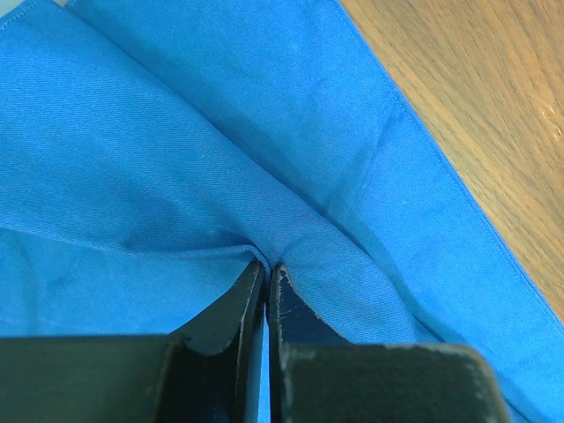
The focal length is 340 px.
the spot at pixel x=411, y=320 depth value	17.7 centimeters.
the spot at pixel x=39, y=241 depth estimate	17.8 centimeters.
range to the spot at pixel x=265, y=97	16.3 centimeters.
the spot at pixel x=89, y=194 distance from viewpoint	16.0 centimeters.
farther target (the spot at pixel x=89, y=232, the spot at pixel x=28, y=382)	The spot at pixel x=89, y=232.
